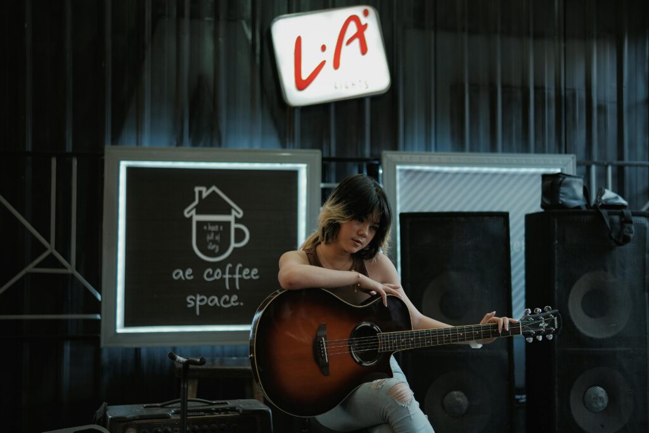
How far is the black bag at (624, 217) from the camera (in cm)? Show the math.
Edge pixels: (601, 187), (627, 244)
Real size ~ 26.3 cm
Size in pixels = sqrt((627 - 601)**2 + (244 - 187)**2) = 63 px
Focal length ~ 640 px
Distance = focal length * real size / size in pixels = 640 * 26.3 / 63 = 267.2 cm
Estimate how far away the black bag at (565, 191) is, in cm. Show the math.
Edge pixels: (540, 195), (589, 195)
Real size ~ 21.2 cm
Size in pixels = 589 - 540 = 49 px
Distance = focal length * real size / size in pixels = 640 * 21.2 / 49 = 276.9 cm
